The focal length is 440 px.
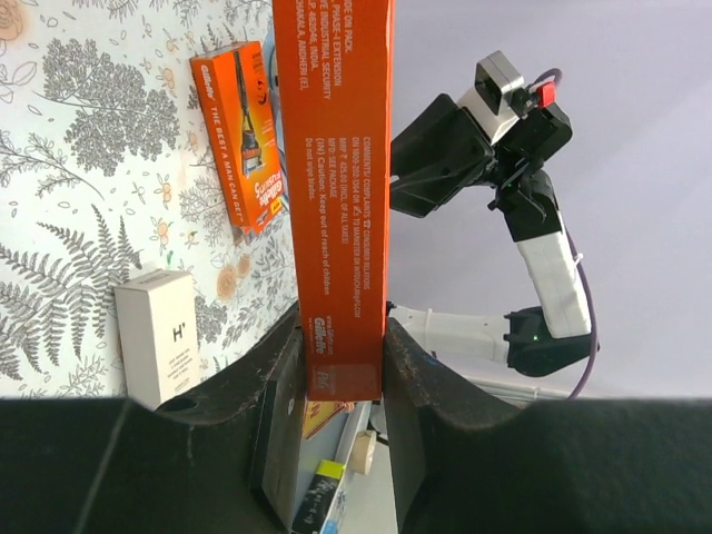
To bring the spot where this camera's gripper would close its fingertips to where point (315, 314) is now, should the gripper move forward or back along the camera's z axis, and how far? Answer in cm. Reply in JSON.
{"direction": "back", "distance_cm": 2.5}

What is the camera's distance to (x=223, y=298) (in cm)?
49.3

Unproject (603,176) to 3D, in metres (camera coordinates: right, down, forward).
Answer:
(0.490, -0.181, 0.826)

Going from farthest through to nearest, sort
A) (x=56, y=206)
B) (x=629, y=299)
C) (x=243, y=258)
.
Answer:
1. (x=629, y=299)
2. (x=243, y=258)
3. (x=56, y=206)

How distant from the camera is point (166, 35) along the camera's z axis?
36.3 centimetres

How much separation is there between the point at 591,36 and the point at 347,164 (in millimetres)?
871

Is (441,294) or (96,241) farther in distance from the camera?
(441,294)

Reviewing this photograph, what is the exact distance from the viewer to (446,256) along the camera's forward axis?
0.97 m

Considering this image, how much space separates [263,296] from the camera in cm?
59.4

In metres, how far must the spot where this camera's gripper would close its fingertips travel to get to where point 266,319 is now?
0.48

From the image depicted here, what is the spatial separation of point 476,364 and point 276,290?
1.963 ft

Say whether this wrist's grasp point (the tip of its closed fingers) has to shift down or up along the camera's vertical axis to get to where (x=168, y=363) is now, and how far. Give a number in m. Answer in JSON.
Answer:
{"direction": "down", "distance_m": 0.057}

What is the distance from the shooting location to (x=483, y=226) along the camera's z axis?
926mm

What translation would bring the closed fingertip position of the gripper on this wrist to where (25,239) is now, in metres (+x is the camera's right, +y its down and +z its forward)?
(-0.196, -0.037, 0.115)

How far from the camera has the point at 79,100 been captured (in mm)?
290

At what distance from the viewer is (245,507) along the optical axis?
0.214 ft

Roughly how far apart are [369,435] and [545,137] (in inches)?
35.89

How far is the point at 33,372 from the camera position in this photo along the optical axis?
0.28 metres

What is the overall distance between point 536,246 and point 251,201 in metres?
0.35

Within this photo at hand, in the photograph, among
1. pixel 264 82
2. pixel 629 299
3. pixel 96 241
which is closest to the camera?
pixel 96 241

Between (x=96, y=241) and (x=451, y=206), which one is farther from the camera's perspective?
(x=451, y=206)

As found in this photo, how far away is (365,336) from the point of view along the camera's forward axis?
128 millimetres

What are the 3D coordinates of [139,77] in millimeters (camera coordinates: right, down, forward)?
(-163, -152, 339)

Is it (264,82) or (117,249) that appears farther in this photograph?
(264,82)

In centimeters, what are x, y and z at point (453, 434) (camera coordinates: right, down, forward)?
(1.0, 1.6, 4.2)

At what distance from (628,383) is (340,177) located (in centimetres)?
109.2

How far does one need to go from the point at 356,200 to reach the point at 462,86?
841mm
